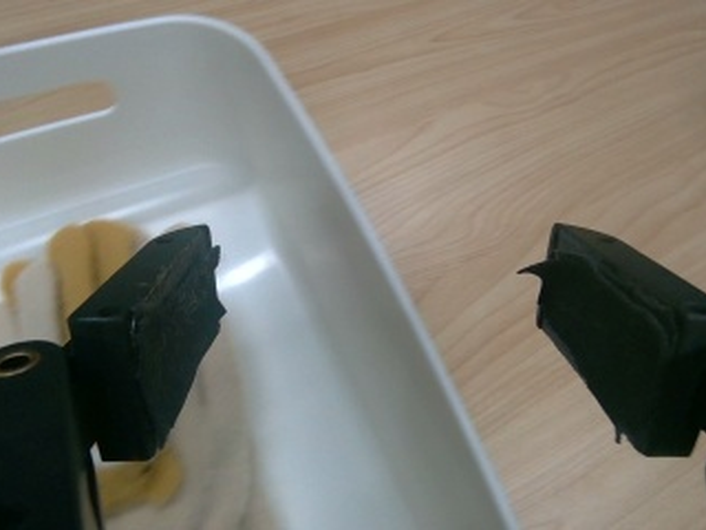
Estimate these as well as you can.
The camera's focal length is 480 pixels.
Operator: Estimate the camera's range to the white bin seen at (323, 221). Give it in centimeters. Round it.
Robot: 26
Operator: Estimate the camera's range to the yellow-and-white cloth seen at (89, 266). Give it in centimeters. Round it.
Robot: 23
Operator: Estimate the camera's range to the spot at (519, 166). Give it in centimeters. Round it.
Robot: 31
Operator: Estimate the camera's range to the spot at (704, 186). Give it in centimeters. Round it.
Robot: 33
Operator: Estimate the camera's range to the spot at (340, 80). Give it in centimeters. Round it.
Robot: 32
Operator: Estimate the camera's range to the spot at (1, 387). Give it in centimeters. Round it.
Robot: 6
